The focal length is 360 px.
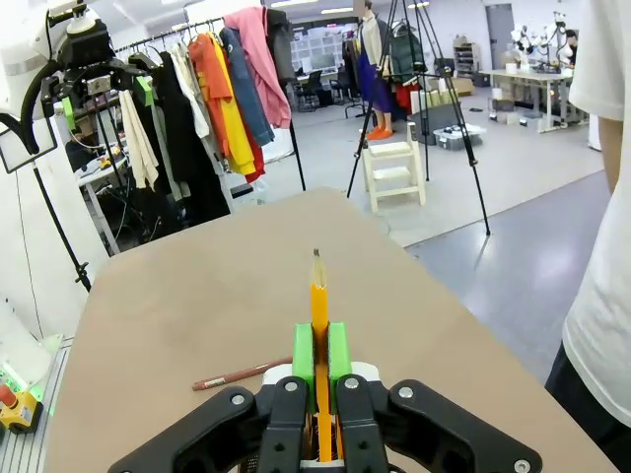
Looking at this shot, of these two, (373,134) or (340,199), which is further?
(373,134)

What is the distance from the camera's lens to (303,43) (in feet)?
19.13

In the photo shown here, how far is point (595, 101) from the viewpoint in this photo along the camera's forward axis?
0.985ft

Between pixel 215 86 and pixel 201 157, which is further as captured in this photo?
pixel 201 157

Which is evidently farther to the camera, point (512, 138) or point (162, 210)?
point (512, 138)

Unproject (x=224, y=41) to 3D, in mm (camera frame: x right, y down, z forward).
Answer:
(-453, -1003, 1539)

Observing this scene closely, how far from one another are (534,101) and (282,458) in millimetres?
5490

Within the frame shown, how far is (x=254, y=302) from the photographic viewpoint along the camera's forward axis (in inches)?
21.19

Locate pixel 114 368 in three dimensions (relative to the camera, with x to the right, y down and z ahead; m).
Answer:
(-0.299, 0.182, 0.455)

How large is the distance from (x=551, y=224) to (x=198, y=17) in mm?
4926

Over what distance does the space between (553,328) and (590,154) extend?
2831 millimetres

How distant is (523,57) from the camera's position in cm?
408.4

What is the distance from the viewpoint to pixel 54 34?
31.6cm

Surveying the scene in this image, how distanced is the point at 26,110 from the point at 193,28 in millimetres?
1565

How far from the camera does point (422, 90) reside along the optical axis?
3.26 metres

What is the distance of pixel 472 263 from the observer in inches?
78.41

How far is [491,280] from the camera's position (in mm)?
1830

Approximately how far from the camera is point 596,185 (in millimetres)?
2441

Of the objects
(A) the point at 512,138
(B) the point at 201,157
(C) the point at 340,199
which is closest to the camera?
(C) the point at 340,199

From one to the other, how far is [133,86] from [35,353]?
0.67 m

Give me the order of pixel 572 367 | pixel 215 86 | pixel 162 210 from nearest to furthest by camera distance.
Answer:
pixel 572 367 → pixel 215 86 → pixel 162 210

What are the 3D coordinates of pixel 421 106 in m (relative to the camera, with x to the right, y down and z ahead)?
(1.050, -1.384, 3.316)

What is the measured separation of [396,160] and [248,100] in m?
1.96
